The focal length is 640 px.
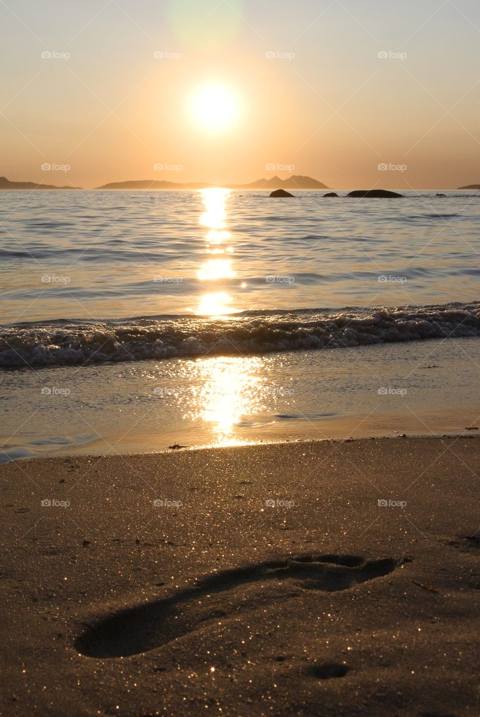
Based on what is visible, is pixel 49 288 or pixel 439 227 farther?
pixel 439 227

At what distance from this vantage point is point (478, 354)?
29.1 ft

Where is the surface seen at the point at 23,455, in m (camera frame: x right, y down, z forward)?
(-1.66, 0.75, 4.94)

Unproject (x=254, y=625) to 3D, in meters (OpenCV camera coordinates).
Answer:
(0.06, 1.10, 2.63)

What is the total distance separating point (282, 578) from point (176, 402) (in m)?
3.66

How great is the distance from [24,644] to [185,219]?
107 ft

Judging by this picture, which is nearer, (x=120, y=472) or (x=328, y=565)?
(x=328, y=565)

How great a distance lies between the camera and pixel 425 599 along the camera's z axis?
2811 millimetres

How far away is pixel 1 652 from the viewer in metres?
2.47

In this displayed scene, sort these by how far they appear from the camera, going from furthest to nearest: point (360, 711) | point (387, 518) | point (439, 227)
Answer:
point (439, 227), point (387, 518), point (360, 711)

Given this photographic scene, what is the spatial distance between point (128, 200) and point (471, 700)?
55.5m

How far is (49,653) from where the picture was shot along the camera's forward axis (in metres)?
2.48

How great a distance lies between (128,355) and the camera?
8.98 metres

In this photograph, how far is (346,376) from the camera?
758 cm

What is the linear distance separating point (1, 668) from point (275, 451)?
9.22 ft

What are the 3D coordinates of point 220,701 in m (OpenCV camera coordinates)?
(-0.07, 1.19, 2.22)

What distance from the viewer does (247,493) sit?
13.4 feet

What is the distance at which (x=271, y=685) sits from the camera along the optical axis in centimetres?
228

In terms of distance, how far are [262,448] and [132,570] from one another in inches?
80.8

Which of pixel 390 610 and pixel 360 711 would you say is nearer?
pixel 360 711

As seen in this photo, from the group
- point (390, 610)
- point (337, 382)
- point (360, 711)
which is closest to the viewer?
point (360, 711)

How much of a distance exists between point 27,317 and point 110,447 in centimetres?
689

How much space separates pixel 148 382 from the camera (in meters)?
7.47
